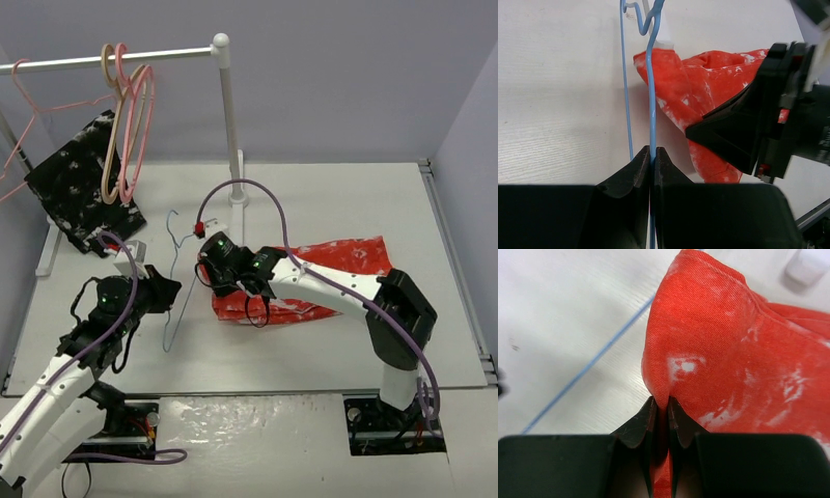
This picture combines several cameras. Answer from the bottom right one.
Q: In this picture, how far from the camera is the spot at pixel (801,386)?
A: 21.4 cm
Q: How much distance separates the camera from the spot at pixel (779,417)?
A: 22.2 cm
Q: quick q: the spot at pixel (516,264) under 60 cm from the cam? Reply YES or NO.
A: YES
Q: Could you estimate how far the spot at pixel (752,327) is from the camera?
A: 20.2 cm
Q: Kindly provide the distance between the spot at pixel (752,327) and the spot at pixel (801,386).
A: 8.4 cm
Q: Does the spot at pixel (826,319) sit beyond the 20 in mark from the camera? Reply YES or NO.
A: NO
